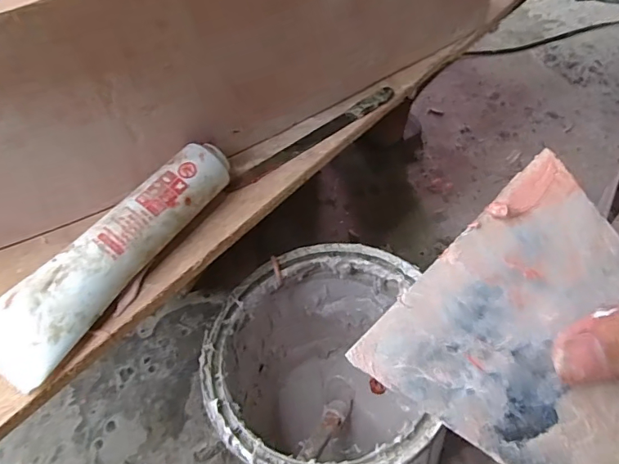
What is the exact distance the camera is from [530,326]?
178 millimetres

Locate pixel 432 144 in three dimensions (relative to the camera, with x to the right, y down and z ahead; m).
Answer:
(0.190, -0.135, 0.705)

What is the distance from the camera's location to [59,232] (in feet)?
1.026

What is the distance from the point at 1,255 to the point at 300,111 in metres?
0.219

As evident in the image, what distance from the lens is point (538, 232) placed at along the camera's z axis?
0.185 metres

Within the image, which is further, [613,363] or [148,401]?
[148,401]

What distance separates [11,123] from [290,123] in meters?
0.174

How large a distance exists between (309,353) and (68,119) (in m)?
0.309

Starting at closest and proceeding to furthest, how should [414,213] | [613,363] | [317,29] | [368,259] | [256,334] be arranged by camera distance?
[613,363], [317,29], [368,259], [256,334], [414,213]

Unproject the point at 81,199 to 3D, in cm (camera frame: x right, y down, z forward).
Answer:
(-14.4, -2.1, 30.4)

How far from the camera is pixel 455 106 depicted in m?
0.750

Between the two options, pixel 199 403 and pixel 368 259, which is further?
pixel 199 403

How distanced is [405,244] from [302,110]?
0.961 ft

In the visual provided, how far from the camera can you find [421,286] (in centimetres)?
18.4

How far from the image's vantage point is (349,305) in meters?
0.414

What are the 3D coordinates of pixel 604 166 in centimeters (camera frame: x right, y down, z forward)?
(41.3, -9.2, 63.4)

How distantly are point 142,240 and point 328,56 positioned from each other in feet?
0.586

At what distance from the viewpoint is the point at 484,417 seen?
6.76 inches

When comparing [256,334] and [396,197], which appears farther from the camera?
[396,197]

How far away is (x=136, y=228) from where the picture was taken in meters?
0.269

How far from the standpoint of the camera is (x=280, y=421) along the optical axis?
1.436 ft

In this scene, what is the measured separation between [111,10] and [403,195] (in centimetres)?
47.6

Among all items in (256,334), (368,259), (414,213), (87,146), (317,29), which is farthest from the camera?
(414,213)
